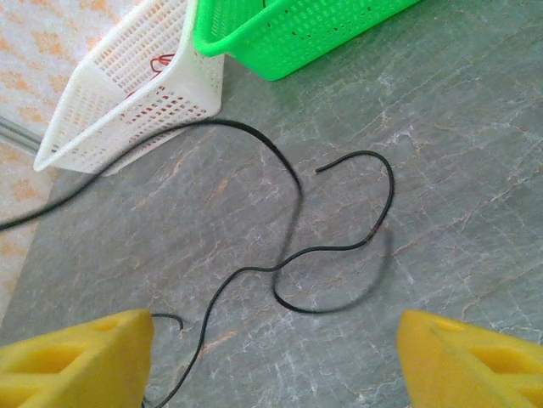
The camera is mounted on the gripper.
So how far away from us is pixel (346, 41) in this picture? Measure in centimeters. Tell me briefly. Pixel (346, 41) sits 35.9 centimeters from the camera.
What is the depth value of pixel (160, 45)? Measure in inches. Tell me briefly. In camera coordinates, pixel (160, 45) has a depth of 23.2 inches.
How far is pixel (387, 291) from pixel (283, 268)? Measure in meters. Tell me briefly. The 3D distance between pixel (387, 291) and pixel (283, 268) comes to 0.094 meters.
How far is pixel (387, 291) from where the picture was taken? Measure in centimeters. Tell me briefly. Pixel (387, 291) has a depth from the camera of 23.6 centimeters.
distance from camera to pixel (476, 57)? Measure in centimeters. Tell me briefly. The camera is separated from pixel (476, 57) by 27.0 centimeters.
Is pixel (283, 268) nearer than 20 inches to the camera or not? Yep
